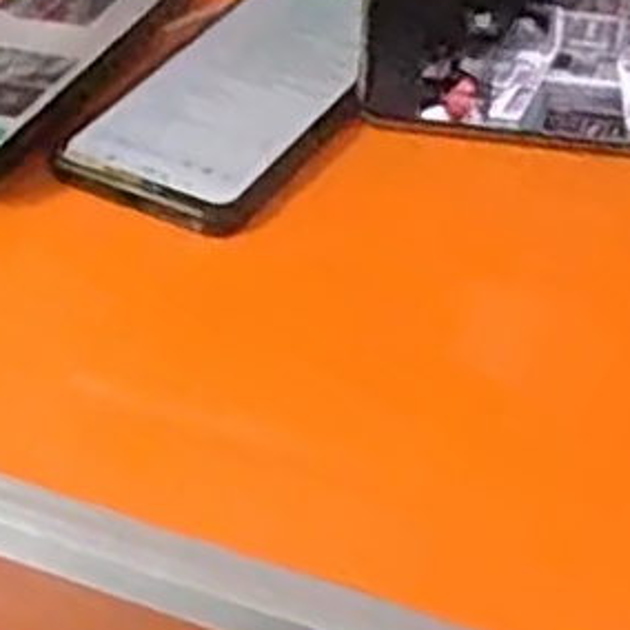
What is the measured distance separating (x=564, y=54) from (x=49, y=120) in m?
0.19

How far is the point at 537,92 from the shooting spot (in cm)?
50.6

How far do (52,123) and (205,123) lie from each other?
64 mm

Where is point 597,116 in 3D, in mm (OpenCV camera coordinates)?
(103, -72, 508)

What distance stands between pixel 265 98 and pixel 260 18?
47 millimetres

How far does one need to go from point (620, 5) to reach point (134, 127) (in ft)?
0.59

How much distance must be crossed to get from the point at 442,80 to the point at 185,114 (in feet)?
0.33

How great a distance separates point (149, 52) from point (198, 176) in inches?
3.59

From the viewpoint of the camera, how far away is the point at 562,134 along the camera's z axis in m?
0.51

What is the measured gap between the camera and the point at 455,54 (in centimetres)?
50.5

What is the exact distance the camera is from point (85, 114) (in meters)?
0.51

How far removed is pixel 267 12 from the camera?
1.920 feet

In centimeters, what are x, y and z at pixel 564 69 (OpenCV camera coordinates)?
(9.0, -8.8, 50.1)

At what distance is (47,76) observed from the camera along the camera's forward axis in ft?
1.72

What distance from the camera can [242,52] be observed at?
0.56m

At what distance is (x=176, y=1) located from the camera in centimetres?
57.8

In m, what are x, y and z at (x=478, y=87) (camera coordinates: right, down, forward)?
(0.060, -0.084, 0.510)

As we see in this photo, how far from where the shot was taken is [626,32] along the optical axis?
0.49 m
